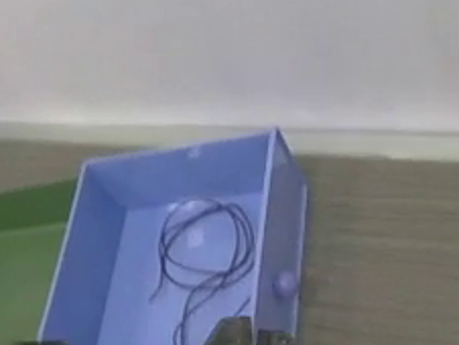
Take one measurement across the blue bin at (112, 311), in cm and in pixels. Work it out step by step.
True size ≈ 18.7 cm
Opposite edges: (49, 301), (302, 260)
Size in the image = √((302 - 49)² + (301 - 260)²) = 256 px
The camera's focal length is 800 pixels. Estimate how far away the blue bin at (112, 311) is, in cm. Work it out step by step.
Distance from the camera = focal length · true size / size in the image = 800 · 18.7 / 256 = 58.4 cm
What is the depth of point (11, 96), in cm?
81.3
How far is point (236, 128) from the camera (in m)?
0.72
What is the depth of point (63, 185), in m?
0.67
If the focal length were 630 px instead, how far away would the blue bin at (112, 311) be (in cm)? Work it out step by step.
Distance from the camera = focal length · true size / size in the image = 630 · 18.7 / 256 = 46.0 cm
